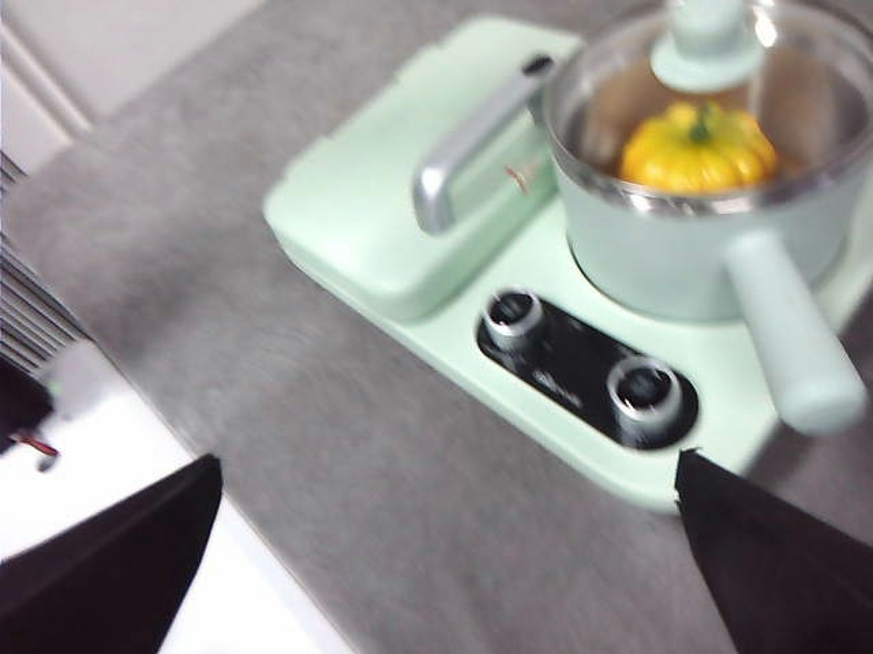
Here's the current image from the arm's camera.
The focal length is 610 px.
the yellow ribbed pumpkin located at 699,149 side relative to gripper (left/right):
right
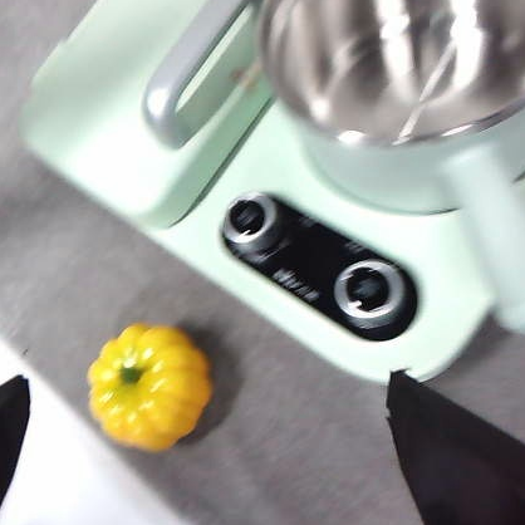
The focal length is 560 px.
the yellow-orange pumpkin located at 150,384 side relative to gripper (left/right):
left
